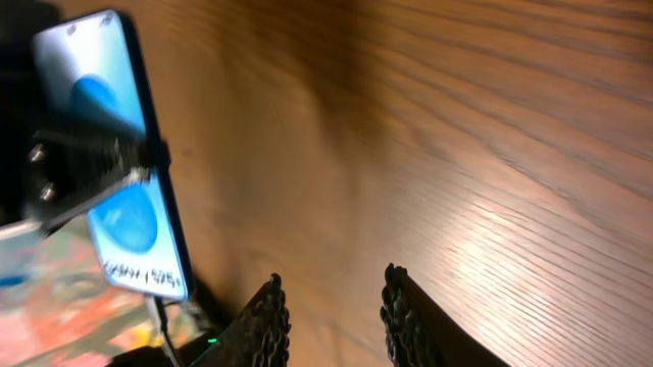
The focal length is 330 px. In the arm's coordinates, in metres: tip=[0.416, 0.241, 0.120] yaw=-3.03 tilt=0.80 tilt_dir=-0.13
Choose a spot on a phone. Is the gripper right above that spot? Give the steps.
Phone: at (89, 64)
Spot straight below the gripper: (489, 204)
Error right in the image ~ -0.145 m
Error up in the image ~ 0.072 m
Image right, in the arm's axes = (cos(yaw), sin(yaw)) = (cos(-3.03), sin(-3.03)) = (-0.994, -0.111)
Image up, in the arm's axes = (-sin(yaw), cos(yaw)) = (0.111, -0.994)
Move = error right * image right + error up * image up = -0.145 * (-0.994, -0.111) + 0.072 * (0.111, -0.994) = (0.152, -0.055) m
Target = tip + move = (0.416, 0.241) + (0.152, -0.055) = (0.568, 0.186) m
Length of the move = sqrt(0.152**2 + (-0.055)**2) = 0.162 m
Lined up (within 0.02 m)? 0.162 >= 0.02, so no
